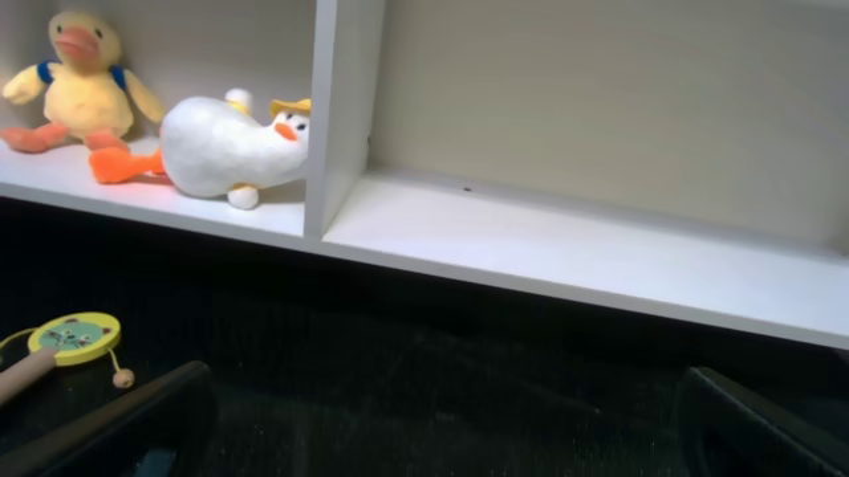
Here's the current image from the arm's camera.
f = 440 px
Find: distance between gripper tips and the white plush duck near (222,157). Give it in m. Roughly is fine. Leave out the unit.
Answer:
0.27
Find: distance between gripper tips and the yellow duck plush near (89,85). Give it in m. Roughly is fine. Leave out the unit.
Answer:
0.44
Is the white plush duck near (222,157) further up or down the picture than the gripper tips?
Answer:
up
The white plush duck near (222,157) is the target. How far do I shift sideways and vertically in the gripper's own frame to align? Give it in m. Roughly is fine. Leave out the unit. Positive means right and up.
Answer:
-0.15, -0.02
